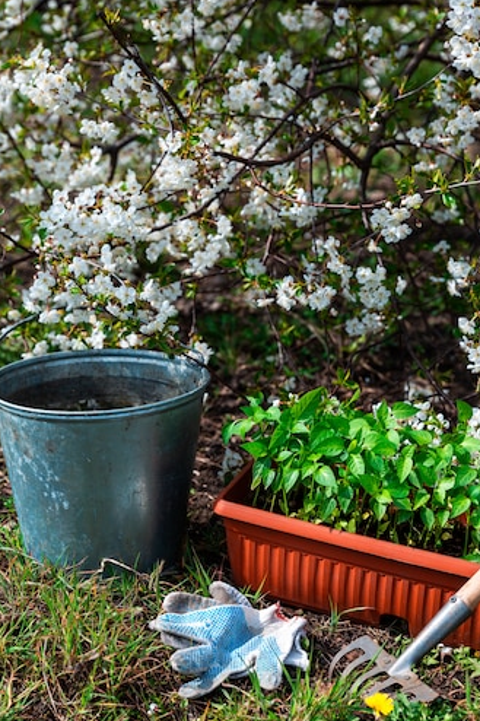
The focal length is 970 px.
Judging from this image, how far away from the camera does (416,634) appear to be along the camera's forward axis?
2268 millimetres

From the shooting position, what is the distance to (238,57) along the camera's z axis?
3209 mm

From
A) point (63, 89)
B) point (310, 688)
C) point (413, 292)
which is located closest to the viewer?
point (310, 688)

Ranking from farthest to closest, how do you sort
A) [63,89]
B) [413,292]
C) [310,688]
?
[413,292] > [63,89] > [310,688]

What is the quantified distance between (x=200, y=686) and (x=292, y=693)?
0.20 m

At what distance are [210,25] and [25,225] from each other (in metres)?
0.95

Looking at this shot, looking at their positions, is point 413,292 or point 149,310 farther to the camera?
point 413,292

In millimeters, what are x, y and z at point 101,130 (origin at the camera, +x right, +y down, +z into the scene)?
(-396, -656, 2779)

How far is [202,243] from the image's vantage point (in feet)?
9.38

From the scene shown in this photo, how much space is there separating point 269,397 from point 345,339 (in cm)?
55

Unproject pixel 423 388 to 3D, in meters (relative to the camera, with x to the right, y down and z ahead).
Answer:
(0.62, 0.10, 3.28)

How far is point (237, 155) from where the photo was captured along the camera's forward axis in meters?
2.81

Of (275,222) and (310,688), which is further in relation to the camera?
(275,222)

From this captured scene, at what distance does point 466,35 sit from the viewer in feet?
8.14

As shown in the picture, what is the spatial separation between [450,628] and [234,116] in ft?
5.42

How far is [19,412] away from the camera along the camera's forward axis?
2276mm

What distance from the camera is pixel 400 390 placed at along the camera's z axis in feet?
11.1

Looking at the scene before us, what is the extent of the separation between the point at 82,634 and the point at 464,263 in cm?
147

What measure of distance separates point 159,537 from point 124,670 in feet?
1.49

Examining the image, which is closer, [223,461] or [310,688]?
[310,688]

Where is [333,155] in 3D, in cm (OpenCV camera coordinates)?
(43, -95, 453)

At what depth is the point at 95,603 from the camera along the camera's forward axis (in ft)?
7.36

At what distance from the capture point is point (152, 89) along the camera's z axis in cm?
276
